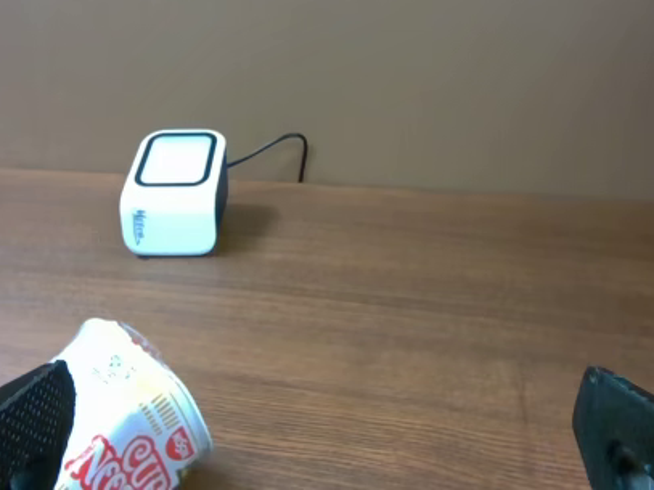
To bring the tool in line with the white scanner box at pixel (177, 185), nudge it left.
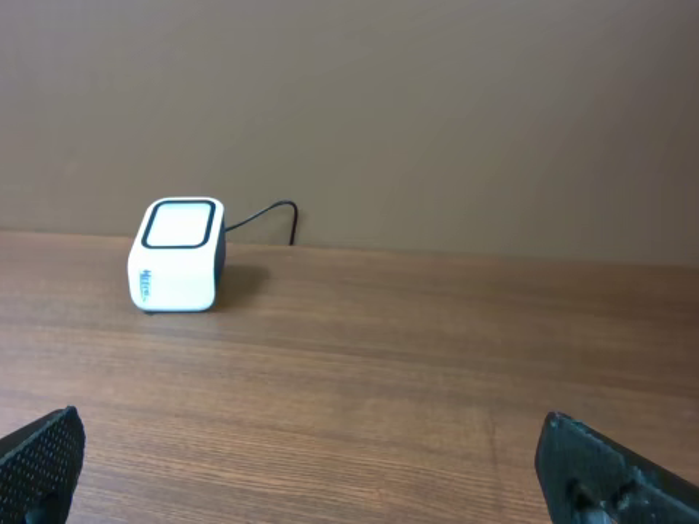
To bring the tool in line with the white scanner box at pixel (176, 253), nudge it left.
